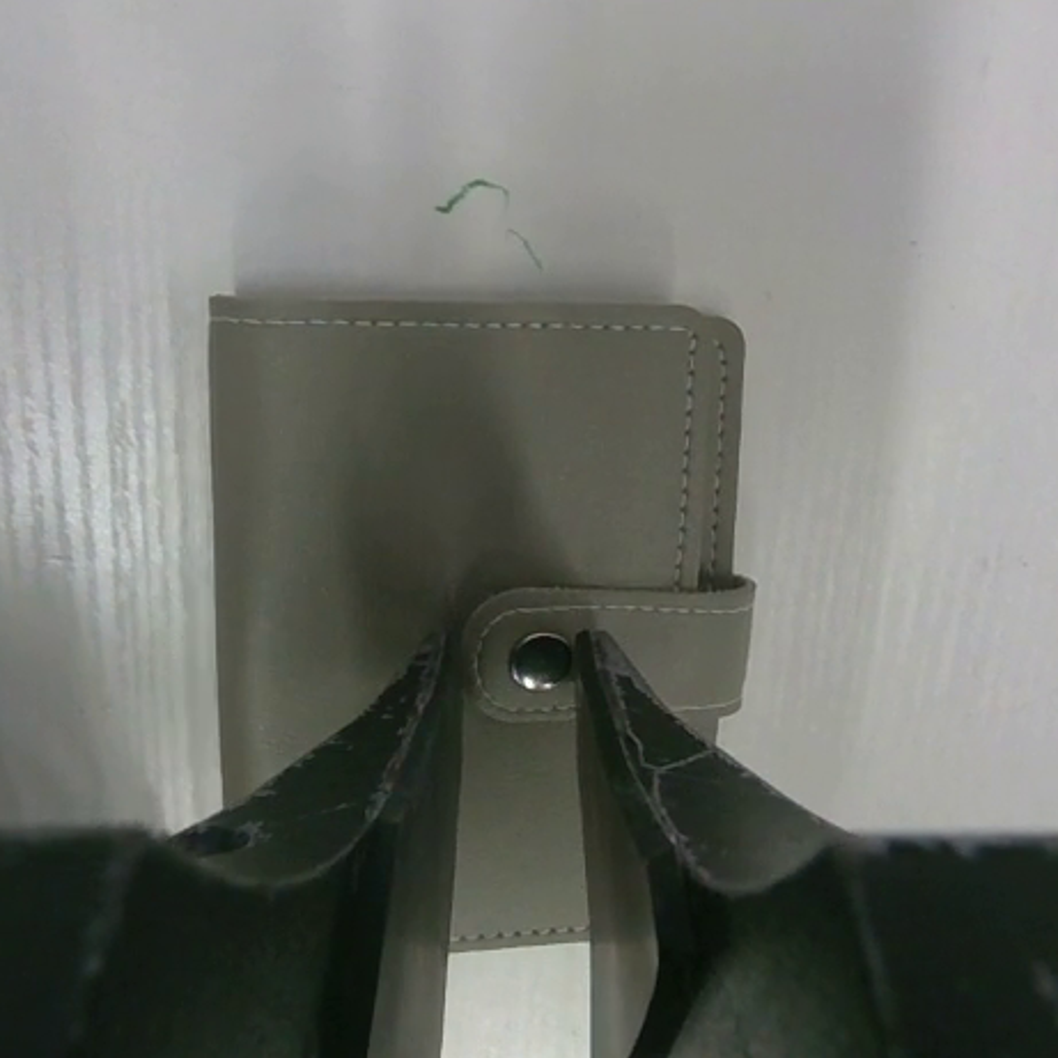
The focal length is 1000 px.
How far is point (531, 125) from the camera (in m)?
0.15
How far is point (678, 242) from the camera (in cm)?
15.6
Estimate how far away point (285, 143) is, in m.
0.14
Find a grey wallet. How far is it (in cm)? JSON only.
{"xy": [473, 453], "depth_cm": 15.1}
